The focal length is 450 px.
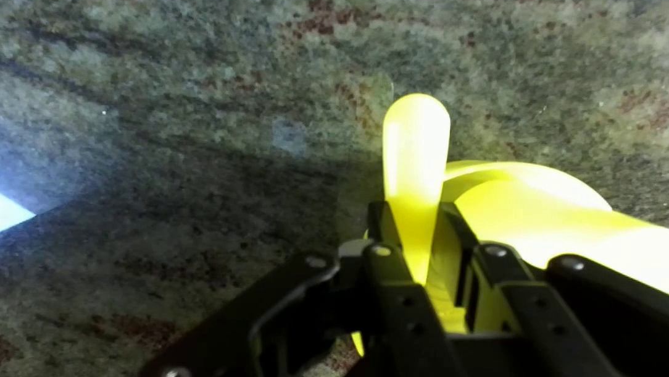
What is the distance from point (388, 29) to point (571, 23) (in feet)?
0.268

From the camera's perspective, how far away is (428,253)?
0.168 metres

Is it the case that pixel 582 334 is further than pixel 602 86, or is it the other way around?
pixel 602 86

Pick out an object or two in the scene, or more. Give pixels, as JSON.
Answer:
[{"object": "cup", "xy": [603, 240]}]

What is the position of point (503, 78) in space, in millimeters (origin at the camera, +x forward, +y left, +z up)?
(208, -78, 50)

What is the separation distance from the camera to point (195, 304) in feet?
0.783

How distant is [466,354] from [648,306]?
1.83 inches

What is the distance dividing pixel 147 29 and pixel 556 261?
0.180 metres

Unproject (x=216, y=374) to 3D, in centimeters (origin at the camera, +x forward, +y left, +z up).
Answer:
(8.3, 2.2, -3.4)

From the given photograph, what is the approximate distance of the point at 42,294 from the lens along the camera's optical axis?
23.3 cm

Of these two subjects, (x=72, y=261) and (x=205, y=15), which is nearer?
(x=205, y=15)

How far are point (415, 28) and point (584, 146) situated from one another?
10.1cm

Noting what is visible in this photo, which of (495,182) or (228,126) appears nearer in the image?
(495,182)

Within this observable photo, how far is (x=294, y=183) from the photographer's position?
0.220m

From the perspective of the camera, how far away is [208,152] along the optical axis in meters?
0.213

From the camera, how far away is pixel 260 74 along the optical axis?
7.97 inches

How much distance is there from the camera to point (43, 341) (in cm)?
24.2

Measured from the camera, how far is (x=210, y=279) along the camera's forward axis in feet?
0.769
